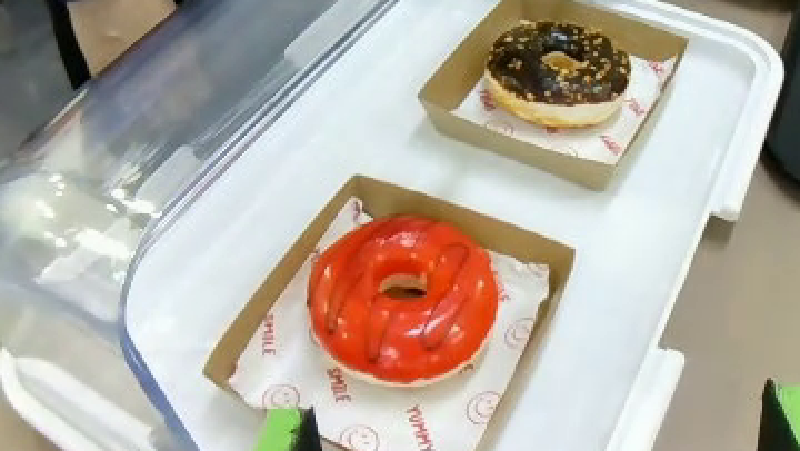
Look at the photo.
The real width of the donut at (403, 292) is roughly 9.1 centimetres.
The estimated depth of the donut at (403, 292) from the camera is 38.6 centimetres.
